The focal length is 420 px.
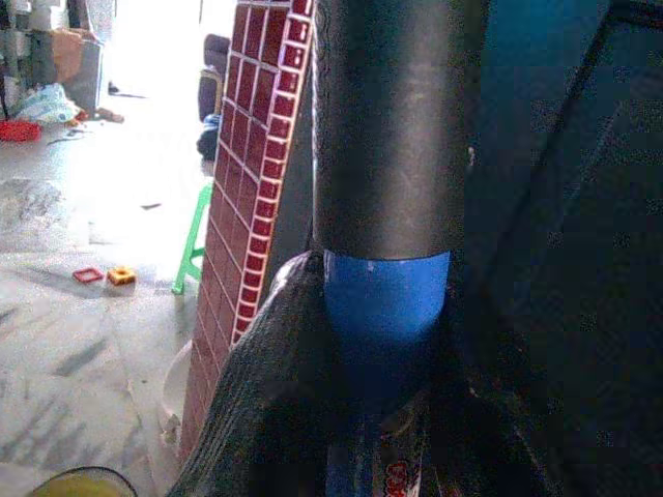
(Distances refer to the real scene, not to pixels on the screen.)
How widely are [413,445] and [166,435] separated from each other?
0.968 metres

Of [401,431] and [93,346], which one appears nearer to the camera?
[401,431]

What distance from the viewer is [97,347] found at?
110.9 centimetres

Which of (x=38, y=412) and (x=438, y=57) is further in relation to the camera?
(x=38, y=412)

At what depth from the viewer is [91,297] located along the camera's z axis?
1277mm

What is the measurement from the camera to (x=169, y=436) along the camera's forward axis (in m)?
0.890

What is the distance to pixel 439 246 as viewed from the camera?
0.063 metres

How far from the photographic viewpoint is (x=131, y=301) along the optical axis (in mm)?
1298

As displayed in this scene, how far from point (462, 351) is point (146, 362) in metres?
1.188

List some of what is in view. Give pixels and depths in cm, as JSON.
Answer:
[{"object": "blue handle", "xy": [385, 310], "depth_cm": 6.4}]

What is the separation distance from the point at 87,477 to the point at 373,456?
97.3 cm

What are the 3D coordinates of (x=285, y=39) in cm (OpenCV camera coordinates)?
(-3.5, -15.7, 32.3)

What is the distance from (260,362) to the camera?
0.060 meters

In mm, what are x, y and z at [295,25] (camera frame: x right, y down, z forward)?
(-26, -166, 320)

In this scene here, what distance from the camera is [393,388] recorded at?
7.2 centimetres

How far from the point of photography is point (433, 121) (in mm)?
59

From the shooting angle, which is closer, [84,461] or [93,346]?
[84,461]

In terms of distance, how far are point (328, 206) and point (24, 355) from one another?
4.117 ft
